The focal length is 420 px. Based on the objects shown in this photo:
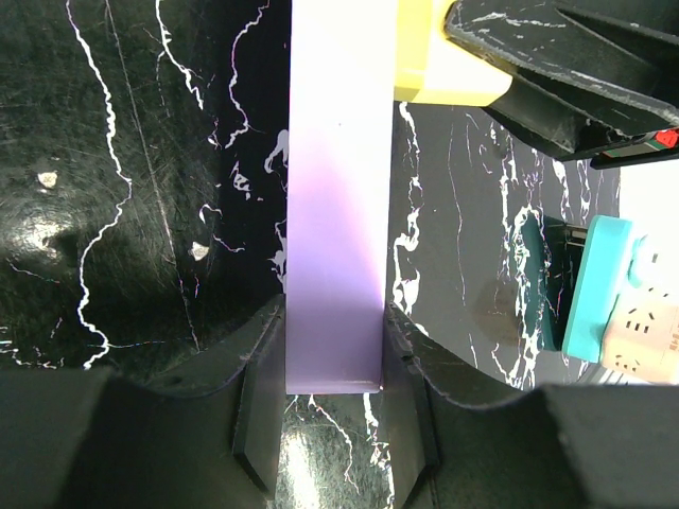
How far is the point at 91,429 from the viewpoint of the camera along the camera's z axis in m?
0.034

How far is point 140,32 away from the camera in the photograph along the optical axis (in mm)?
127

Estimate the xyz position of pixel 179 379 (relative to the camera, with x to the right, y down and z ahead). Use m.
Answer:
(-0.030, 0.022, 0.075)

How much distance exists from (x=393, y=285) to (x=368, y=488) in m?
0.111

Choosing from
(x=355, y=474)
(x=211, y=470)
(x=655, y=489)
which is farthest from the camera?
(x=355, y=474)

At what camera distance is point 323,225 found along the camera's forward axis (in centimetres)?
12.5

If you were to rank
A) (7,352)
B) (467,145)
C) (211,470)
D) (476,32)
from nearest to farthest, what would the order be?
(211,470)
(7,352)
(476,32)
(467,145)

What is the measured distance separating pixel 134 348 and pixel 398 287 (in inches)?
5.23

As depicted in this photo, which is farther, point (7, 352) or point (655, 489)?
point (7, 352)

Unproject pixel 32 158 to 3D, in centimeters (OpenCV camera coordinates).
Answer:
(-8.4, -2.7, 11.2)

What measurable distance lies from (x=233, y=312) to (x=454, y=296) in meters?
0.153

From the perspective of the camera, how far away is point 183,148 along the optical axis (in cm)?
13.9

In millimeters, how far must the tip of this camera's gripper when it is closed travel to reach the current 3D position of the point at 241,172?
63

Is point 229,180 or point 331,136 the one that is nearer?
point 331,136

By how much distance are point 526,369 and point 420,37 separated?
0.298m

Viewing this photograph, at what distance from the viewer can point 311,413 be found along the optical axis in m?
0.189

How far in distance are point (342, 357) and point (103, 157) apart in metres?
0.095

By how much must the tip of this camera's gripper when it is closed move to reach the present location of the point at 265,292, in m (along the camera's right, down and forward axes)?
(-0.028, -0.006, 0.017)

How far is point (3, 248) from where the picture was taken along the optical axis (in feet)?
0.359

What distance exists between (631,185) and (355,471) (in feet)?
1.643

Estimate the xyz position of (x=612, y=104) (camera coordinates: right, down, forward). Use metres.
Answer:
(0.091, -0.052, 0.137)

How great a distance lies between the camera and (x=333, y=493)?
0.670 feet

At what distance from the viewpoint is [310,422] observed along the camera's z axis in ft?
0.620

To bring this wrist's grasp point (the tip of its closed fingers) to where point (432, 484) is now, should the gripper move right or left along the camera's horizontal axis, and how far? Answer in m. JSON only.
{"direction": "right", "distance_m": 0.017}

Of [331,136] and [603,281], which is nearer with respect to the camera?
[331,136]

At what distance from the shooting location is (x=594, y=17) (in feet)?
0.440

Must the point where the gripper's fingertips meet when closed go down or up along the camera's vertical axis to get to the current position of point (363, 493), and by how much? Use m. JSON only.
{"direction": "down", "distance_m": 0.107}
